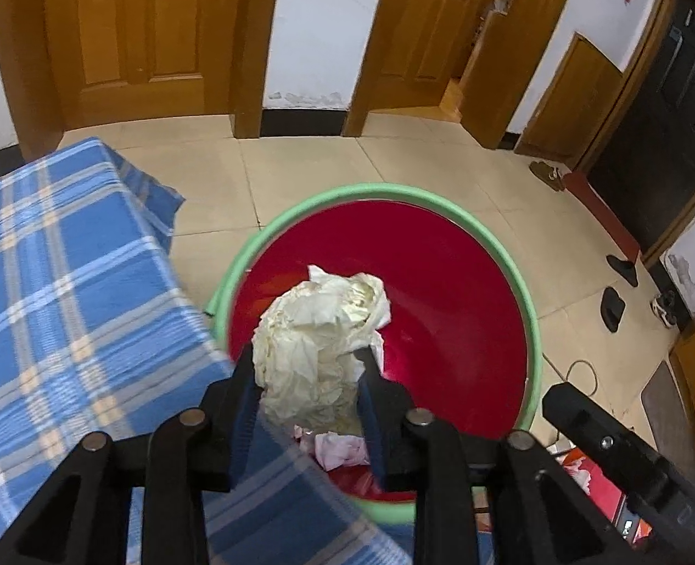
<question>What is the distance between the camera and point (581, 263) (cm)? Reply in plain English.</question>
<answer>Maybe 130.3 cm.</answer>
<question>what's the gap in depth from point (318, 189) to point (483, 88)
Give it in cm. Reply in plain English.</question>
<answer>by 51.4 cm</answer>
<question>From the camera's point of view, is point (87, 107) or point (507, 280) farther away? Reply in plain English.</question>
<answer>Point (87, 107) is more distant.</answer>
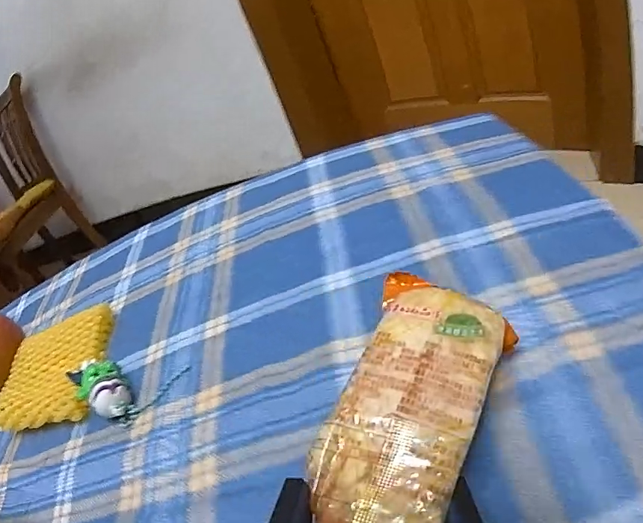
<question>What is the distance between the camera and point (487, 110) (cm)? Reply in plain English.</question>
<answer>Maybe 135.2 cm.</answer>
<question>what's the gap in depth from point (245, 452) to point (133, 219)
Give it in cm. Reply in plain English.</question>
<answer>by 168.8 cm</answer>
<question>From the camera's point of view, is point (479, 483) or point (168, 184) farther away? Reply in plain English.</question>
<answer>Point (168, 184) is more distant.</answer>
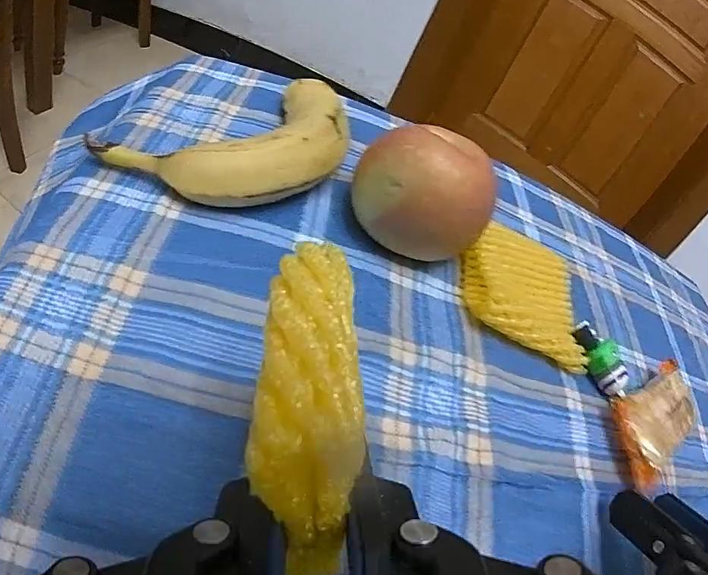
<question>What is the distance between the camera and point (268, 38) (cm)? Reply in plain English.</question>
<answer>Maybe 141.0 cm.</answer>
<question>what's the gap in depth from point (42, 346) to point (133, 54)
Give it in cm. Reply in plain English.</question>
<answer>by 127.3 cm</answer>
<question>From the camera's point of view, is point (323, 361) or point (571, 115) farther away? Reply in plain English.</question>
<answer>Point (571, 115) is more distant.</answer>
